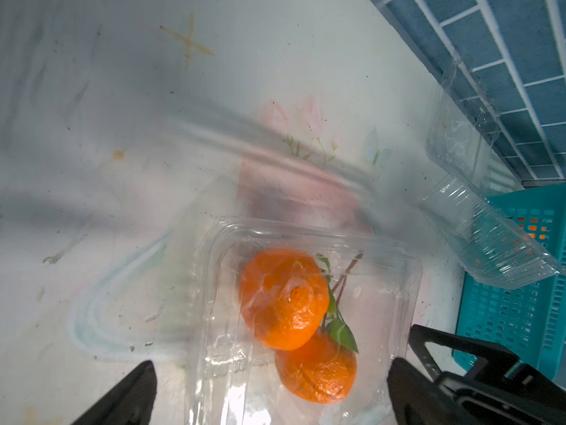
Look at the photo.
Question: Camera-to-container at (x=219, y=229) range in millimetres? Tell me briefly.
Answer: 165 mm or so.

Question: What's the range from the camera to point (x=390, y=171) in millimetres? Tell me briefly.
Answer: About 276 mm.

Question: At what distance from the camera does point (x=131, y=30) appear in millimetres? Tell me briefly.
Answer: Roughly 130 mm.

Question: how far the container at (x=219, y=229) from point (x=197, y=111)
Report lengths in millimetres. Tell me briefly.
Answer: Roughly 73 mm.

